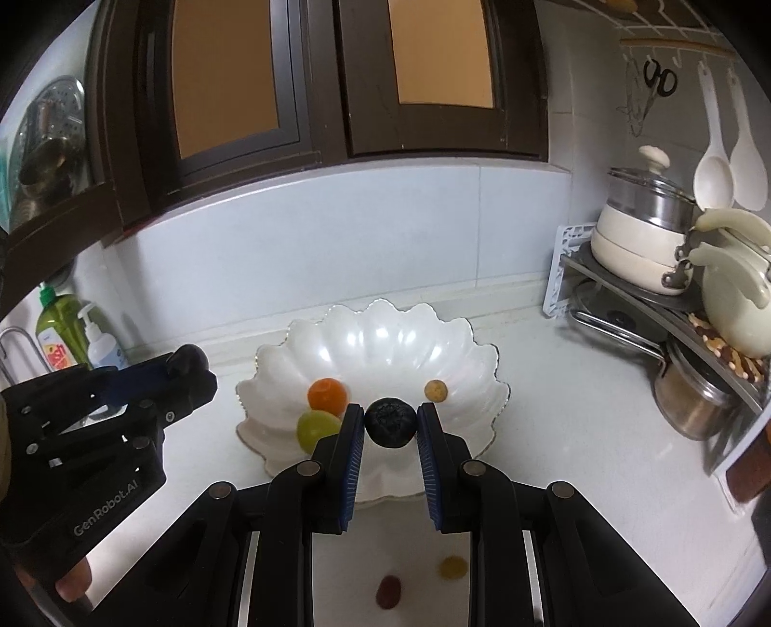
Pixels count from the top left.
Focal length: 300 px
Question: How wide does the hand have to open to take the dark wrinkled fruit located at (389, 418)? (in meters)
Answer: 0.022 meters

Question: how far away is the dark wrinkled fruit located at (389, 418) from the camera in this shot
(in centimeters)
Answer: 11.7 centimeters

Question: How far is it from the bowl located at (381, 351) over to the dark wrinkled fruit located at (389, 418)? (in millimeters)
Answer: 287 millimeters

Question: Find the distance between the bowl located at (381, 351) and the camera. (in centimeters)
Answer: 40.4 centimeters

